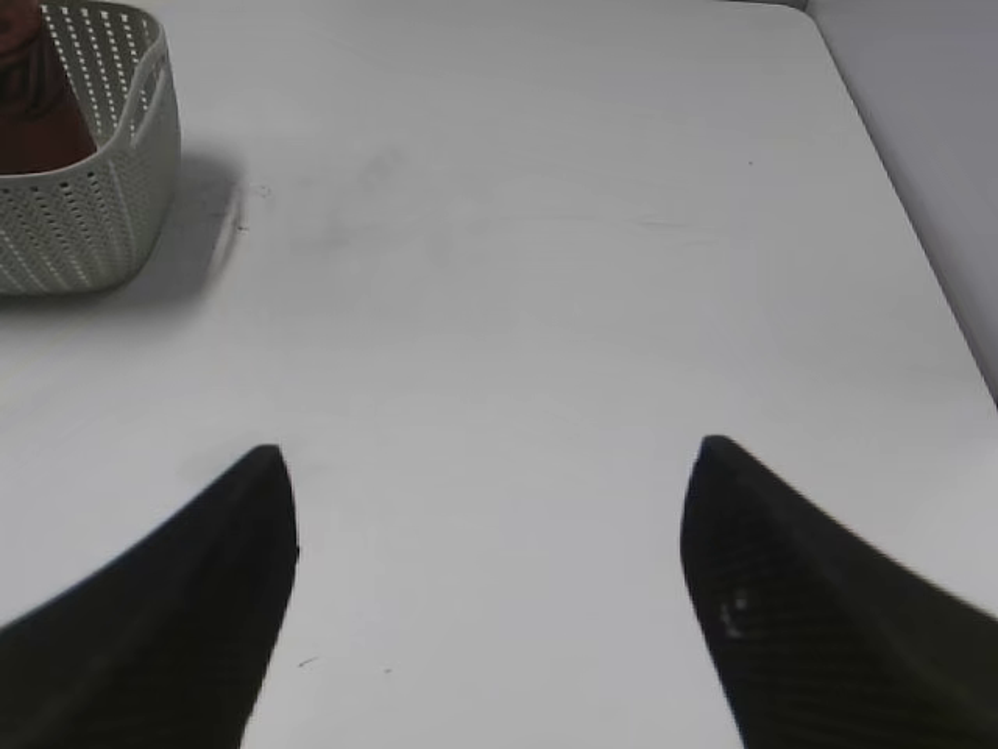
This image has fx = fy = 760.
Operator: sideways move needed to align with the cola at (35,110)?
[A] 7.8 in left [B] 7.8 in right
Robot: A
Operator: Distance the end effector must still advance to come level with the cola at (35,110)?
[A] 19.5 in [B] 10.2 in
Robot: B
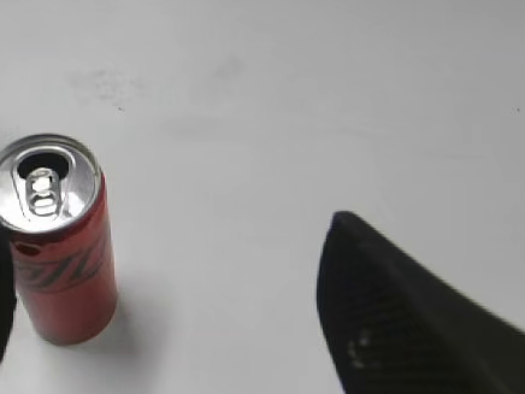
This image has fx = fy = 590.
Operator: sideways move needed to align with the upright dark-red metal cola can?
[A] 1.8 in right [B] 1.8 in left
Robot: B
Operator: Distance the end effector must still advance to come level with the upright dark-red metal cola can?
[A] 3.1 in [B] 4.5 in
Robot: B
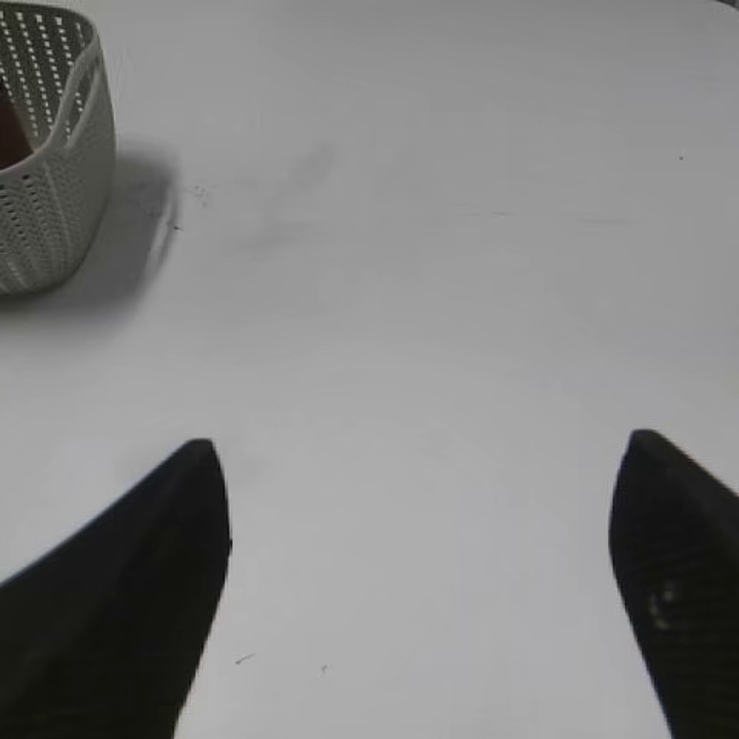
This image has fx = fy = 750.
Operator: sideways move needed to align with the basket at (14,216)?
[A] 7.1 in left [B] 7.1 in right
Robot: A
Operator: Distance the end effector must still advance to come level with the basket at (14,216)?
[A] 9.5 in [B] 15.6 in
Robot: A
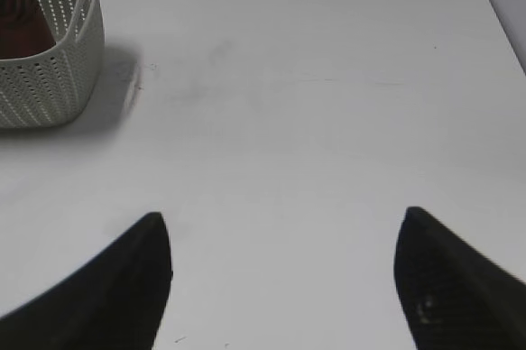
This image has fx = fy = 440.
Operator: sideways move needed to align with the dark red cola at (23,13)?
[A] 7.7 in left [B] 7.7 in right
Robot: A
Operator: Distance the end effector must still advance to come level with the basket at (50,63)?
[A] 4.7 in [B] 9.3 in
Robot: B
